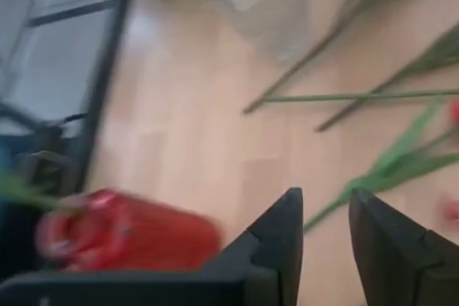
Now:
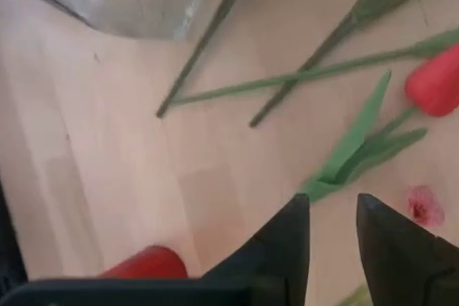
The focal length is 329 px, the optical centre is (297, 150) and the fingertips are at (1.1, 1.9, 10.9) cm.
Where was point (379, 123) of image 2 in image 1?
[422, 140]
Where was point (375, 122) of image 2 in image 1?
[419, 138]
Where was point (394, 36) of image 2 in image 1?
[445, 81]
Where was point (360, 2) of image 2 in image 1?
[423, 53]
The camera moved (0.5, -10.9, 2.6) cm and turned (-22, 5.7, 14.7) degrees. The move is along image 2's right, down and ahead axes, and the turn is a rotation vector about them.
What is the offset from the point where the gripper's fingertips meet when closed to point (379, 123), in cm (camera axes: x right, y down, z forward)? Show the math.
In image 1: (422, 140)
Lens distortion: small
Corrected for the turn = (422, 140) rotated by (22, -5.7, -14.7) degrees = (373, -22)
Parallax in y = -22 - 123 = -145 px
Pixels from centre = -22 - 150 = -172 px
Depth = (focal length × move down - pixels from centre × move ahead) / parallax = (329 × (-10.9) - (-172) × 2.6) / (-145) = (-3586.1 - (-447.2)) / (-145) = -3138.9 / (-145) = 21.6 cm
Right of the camera = (x - centre x) × depth / focal length = (379 - 297) × 21.6 / 329 = 5.4 cm
Down from the camera = (y - centre y) × depth / focal length = (123 - 150) × 21.6 / 329 = -1.8 cm
Offset = (right, down, depth) - fingertips = (5.4, -1.8, 21.6) - (1.1, 1.9, 10.9) = (4.3, -3.7, 10.7) cm
Between the fingers? no
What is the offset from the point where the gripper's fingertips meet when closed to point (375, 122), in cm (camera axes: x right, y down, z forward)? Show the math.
In image 1: (419, 138)
Lens distortion: small
Corrected for the turn = (419, 138) rotated by (22, -5.7, -14.7) degrees = (370, -24)
Parallax in y = -24 - 122 = -146 px
Pixels from centre = -24 - 150 = -174 px
Depth = (focal length × move down - pixels from centre × move ahead) / parallax = (329 × (-10.9) - (-174) × 2.6) / (-146) = (-3586.1 - (-452.4)) / (-146) = -3133.7 / (-146) = 21.5 cm
Right of the camera = (x - centre x) × depth / focal length = (375 - 297) × 21.5 / 329 = 5.1 cm
Down from the camera = (y - centre y) × depth / focal length = (122 - 150) × 21.5 / 329 = -1.8 cm
Offset = (right, down, depth) - fingertips = (5.1, -1.8, 21.5) - (1.1, 1.9, 10.9) = (4.0, -3.7, 10.6) cm
Between the fingers? no
